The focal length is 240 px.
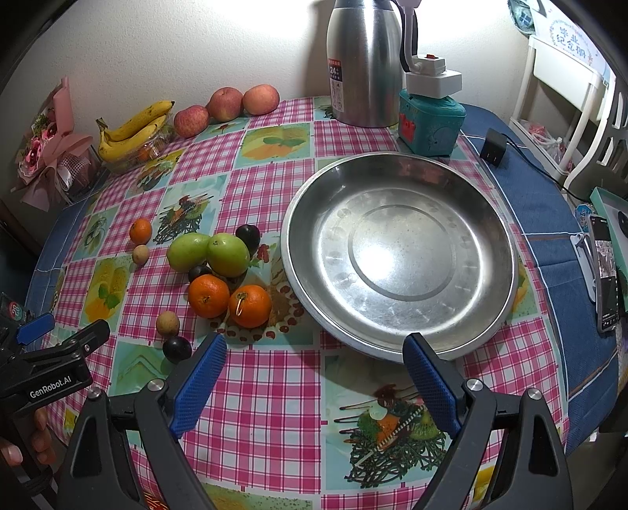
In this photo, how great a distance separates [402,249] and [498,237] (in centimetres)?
11.0

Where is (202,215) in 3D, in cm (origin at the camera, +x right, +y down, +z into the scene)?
(-14.4, -7.1, 28.5)

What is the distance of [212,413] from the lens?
16.8 cm

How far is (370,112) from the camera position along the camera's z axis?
0.320 meters

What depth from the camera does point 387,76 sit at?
0.263 meters

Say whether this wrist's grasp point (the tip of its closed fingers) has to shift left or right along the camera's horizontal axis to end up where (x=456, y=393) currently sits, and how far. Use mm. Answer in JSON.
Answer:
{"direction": "right", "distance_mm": 47}

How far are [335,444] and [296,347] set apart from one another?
0.290ft

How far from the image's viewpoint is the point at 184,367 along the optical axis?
0.257ft

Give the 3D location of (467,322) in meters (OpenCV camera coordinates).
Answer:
(0.136, 0.046, 0.177)

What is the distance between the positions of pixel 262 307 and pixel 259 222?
0.378 feet

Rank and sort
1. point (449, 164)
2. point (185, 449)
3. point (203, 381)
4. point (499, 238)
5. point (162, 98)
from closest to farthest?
point (203, 381)
point (185, 449)
point (499, 238)
point (449, 164)
point (162, 98)

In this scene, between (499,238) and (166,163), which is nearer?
(499,238)

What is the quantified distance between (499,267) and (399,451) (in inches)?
7.48

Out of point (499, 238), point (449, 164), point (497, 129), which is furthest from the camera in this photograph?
point (497, 129)

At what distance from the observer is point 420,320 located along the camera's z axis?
0.193 m

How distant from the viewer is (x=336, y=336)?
165 millimetres

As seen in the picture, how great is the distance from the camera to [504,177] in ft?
0.878

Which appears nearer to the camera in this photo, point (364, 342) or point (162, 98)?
point (364, 342)

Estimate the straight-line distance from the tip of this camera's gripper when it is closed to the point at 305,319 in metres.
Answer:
0.079

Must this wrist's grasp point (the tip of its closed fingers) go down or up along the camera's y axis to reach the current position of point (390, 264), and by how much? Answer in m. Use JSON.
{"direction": "up", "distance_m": 0.042}

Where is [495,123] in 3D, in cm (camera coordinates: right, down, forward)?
(42.0, -33.8, 35.4)

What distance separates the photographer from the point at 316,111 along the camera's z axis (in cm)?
38.9

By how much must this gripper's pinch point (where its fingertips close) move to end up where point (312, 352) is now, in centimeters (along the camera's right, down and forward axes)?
(-0.2, 3.3, 6.4)

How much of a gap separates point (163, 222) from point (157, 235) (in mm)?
25

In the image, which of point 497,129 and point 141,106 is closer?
point 497,129

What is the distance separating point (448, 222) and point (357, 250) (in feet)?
0.372

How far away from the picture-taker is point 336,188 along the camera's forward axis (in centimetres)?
25.9
